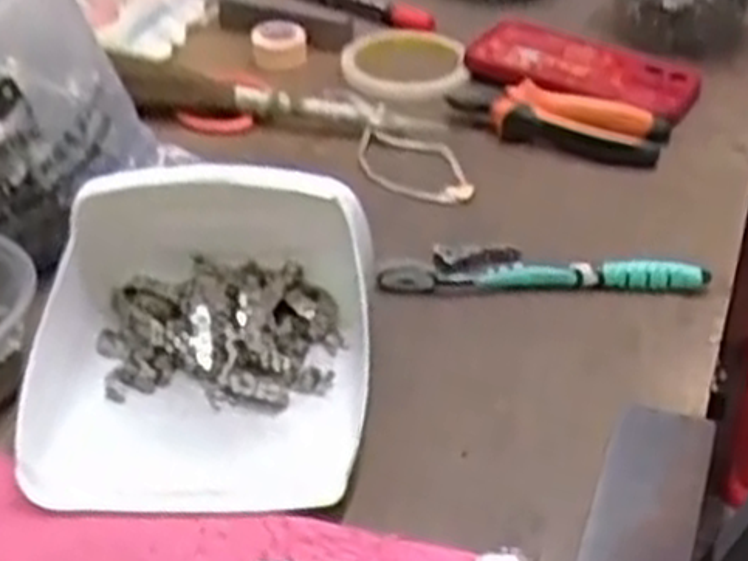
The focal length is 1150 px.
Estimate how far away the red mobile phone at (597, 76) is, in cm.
85.9
